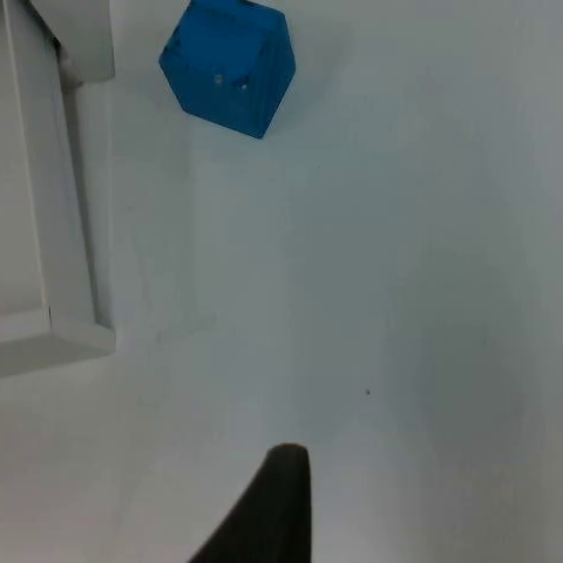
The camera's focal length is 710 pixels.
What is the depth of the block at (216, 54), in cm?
38.3
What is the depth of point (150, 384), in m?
0.360
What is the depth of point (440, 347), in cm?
35.5
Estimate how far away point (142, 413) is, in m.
0.356
